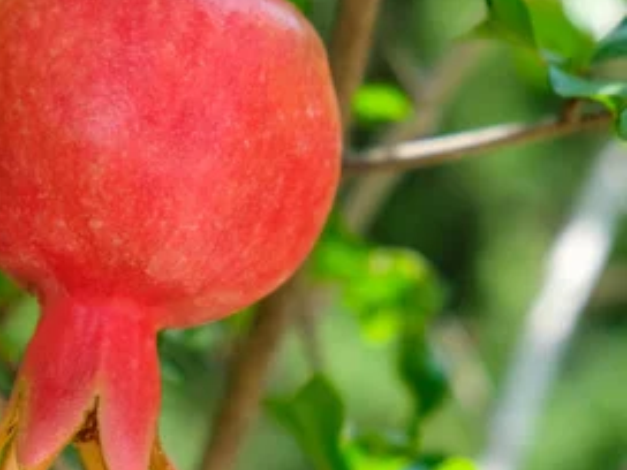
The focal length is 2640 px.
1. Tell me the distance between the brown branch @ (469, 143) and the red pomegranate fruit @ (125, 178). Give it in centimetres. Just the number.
10.0
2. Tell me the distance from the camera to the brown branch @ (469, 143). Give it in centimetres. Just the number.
49.3
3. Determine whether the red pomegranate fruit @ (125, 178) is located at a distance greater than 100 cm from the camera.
no
